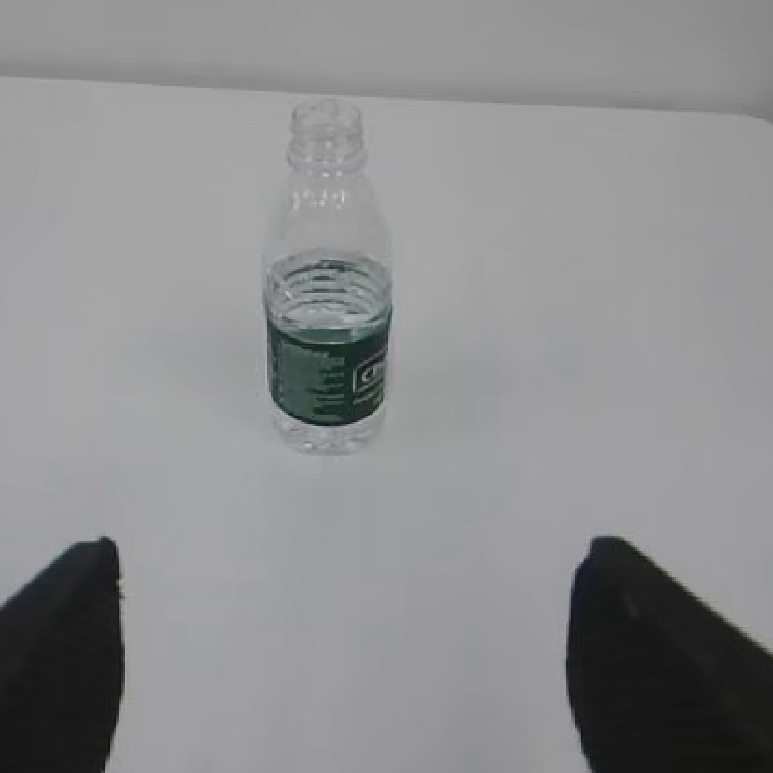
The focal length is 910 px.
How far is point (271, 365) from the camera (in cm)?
46.1
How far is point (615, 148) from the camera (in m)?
0.707
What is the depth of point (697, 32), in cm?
71.8
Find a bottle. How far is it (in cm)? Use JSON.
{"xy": [329, 281], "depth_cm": 41.7}
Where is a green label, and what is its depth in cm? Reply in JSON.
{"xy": [329, 383], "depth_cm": 44.5}
